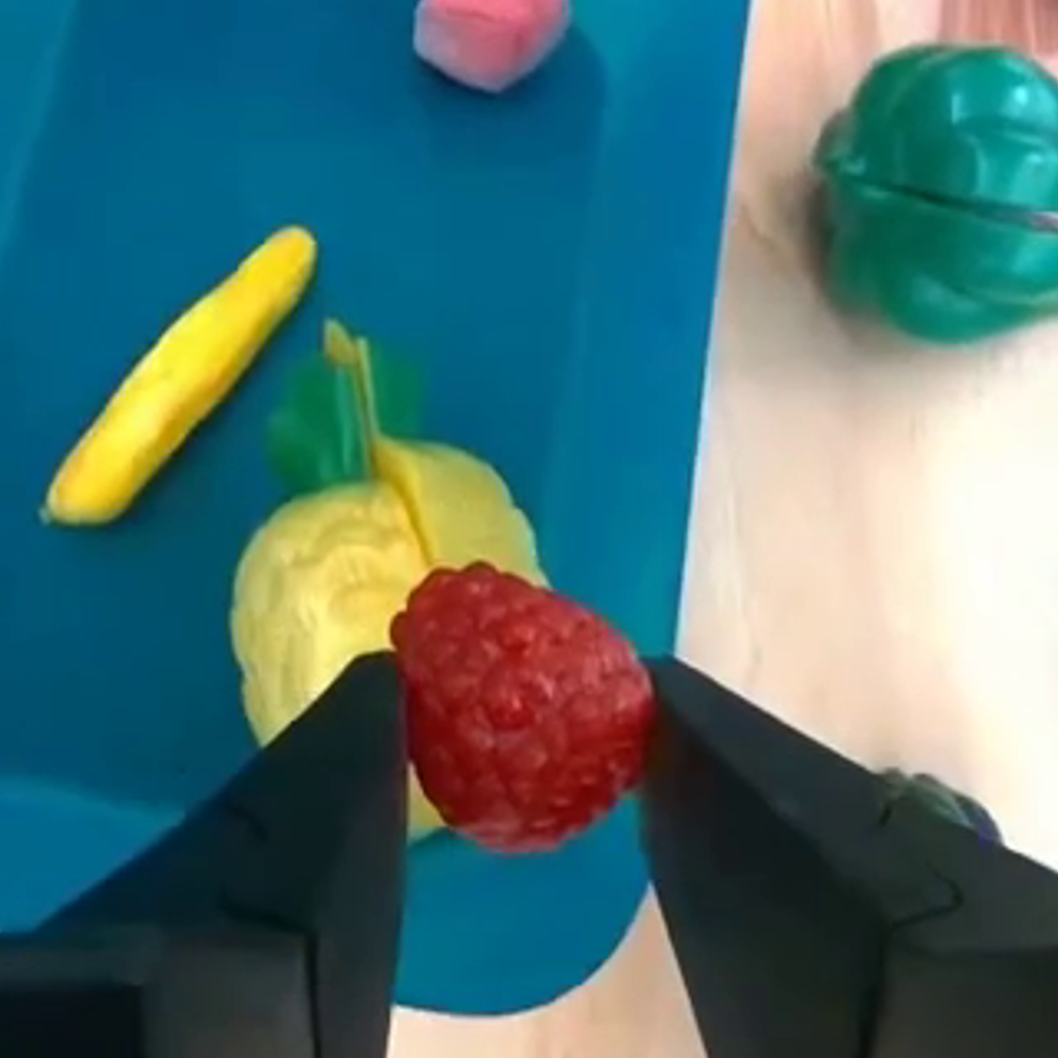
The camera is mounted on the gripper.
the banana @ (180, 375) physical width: 0.6 inches
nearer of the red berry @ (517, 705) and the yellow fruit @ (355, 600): the red berry
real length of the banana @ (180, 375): 2.6 inches
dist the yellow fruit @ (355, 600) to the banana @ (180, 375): 2.3 inches
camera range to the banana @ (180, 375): 7.1 inches
